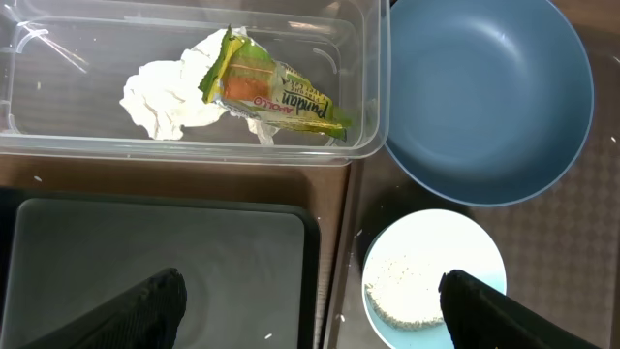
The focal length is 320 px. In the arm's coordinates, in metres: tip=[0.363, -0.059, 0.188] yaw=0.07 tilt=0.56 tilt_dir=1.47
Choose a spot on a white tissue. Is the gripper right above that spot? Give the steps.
White tissue: pixel (162, 103)
Spot straight below the gripper: (287, 230)
Error right in the image: about -0.104 m
Error up in the image: about 0.104 m
Image right, in the arm's axes = (cos(yaw), sin(yaw)) = (cos(0.07), sin(0.07)) = (0.998, 0.070)
Image up, in the arm's axes = (-sin(yaw), cos(yaw)) = (-0.070, 0.998)
Move = error right * image right + error up * image up = -0.104 * (0.998, 0.070) + 0.104 * (-0.070, 0.998) = (-0.111, 0.097) m
Target = tip + move = (0.363, -0.059) + (-0.111, 0.097) = (0.252, 0.038) m
Length of the move = sqrt((-0.111)^2 + 0.097^2) = 0.147 m
Lined up (within 0.02 m)? 0.147 >= 0.02, so no
